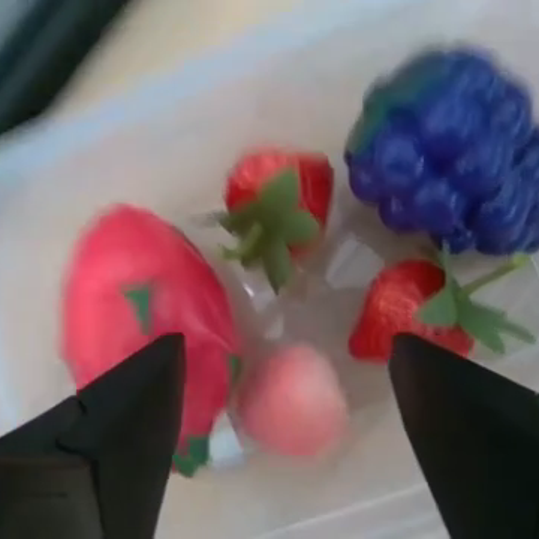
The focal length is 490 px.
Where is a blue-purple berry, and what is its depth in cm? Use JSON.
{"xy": [457, 147], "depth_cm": 11.2}
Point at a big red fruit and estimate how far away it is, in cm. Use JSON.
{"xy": [132, 306], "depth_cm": 11.8}
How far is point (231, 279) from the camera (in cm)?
16.2
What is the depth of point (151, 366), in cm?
8.6
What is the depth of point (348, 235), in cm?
15.6
